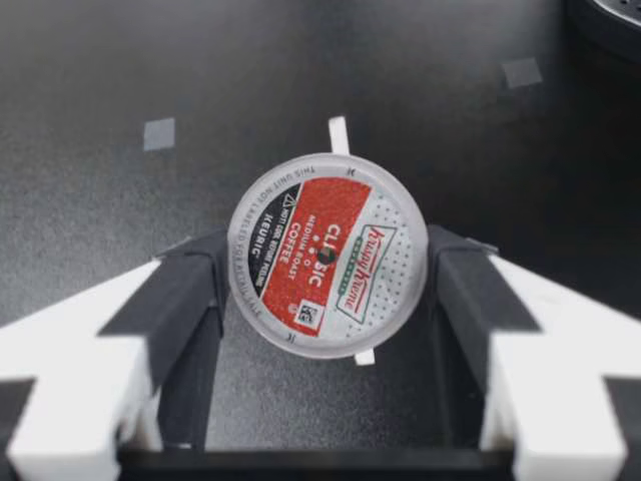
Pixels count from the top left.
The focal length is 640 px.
Q: How far into the scene is the point at (99, 309), counting from the camera, in centimeters?
A: Depth: 8.0cm.
Q: What's farther from the viewpoint: the point at (510, 233) or the point at (81, 130)?
A: The point at (81, 130).
Q: Is the separation between the point at (589, 286) and the camera under 10cm? Yes or no?
A: no
Q: Is the point at (132, 116) further back in the scene than the point at (321, 234)? Yes or no?
A: yes
Q: Give the 3D distance separating the point at (589, 286) and the point at (81, 130). Give it in centimeters.
A: They're about 30.1cm apart.
